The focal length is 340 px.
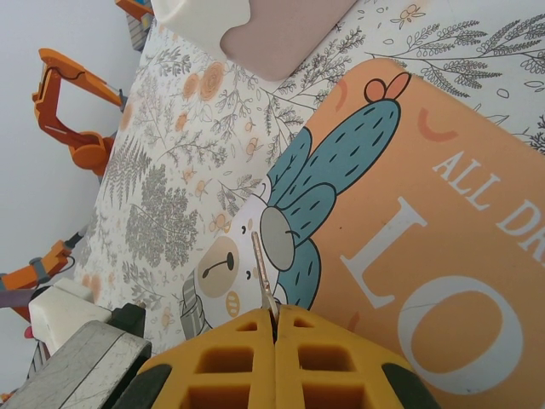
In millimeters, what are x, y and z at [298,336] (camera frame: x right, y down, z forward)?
(6, 30, 74)

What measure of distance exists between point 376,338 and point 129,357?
0.076 meters

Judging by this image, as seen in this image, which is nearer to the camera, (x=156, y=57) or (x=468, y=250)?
(x=468, y=250)

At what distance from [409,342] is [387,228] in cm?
2.6

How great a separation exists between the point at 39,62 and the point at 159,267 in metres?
0.381

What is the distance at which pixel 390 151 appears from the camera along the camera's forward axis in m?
0.085

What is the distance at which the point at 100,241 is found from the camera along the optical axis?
45.1cm

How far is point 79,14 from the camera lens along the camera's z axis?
490mm

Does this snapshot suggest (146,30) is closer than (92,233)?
No

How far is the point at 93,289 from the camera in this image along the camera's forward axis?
0.437m

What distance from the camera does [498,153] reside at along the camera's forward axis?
6.7 centimetres

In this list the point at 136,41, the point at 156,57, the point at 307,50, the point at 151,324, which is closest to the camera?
the point at 307,50

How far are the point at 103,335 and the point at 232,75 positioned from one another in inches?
9.60

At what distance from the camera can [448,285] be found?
0.229 feet

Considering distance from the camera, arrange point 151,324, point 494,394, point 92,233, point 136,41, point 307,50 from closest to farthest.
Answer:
point 494,394 → point 307,50 → point 151,324 → point 92,233 → point 136,41

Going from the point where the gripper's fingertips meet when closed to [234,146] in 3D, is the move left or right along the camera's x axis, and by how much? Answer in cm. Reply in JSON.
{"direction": "left", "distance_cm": 3.2}

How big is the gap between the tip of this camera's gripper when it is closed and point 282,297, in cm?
1.2

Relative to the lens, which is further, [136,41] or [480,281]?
[136,41]

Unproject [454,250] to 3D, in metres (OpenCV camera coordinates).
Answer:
(0.038, 0.010, 0.070)

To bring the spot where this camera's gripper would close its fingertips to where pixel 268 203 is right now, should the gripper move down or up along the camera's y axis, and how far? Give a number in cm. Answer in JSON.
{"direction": "up", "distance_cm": 3.4}

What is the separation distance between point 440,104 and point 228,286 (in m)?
0.093

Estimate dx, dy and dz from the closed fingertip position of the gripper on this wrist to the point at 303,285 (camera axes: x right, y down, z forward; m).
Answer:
(0.008, -0.010, 0.005)

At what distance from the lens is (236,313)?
12.2cm

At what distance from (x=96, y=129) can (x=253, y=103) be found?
1.295 feet

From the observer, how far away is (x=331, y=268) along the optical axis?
3.64 inches

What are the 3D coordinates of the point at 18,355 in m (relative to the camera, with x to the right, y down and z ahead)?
(-0.432, 0.257, 0.563)

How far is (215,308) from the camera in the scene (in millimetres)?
132
